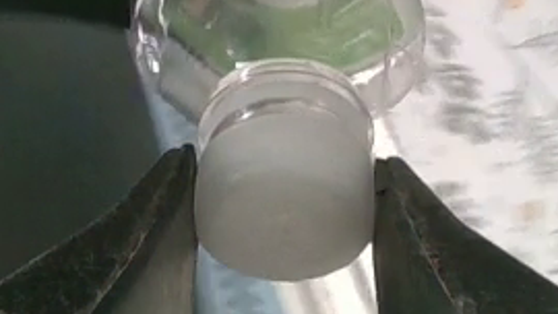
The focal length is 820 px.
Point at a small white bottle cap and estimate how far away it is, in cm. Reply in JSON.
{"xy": [286, 189], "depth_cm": 13.6}
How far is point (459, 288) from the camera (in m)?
0.084
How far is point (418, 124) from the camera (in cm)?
42.1
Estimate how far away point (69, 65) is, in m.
0.560
